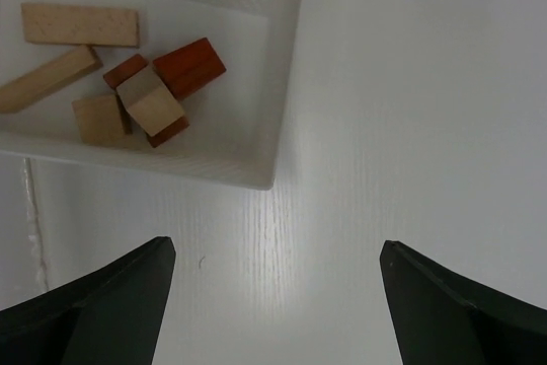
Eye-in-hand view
1. Tell me the width of the reddish-brown block at <188, 68> in the real world.
A) 2cm
B) 3cm
C) 1cm
B
2. Tell me how long the pale block at <49, 23> is, end to end.
A) 8cm
B) 5cm
A
3. Find the depth of the red-brown block at <182, 124>.
A) 29cm
B) 9cm
C) 13cm
D) 19cm
A
4. How much is the distance from the pale block at <49, 23> to the red-brown block at <182, 124>?
A) 6cm
B) 11cm
C) 3cm
B
